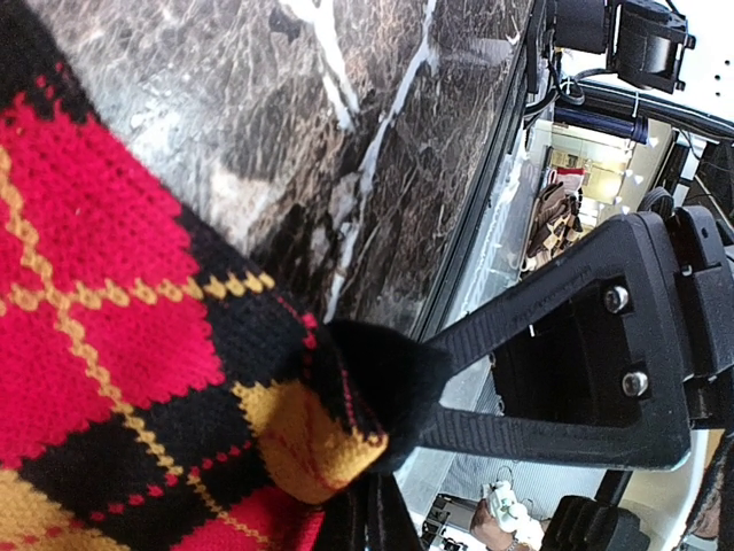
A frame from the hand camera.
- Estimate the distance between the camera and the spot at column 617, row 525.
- 0.084 m
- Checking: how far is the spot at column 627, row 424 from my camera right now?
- 0.077 m
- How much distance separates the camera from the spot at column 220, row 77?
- 0.052 m
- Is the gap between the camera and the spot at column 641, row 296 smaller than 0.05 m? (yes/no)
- no
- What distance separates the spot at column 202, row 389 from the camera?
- 0.056 m
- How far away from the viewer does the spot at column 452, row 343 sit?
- 0.080 m
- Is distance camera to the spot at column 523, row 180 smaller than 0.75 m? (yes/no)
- yes
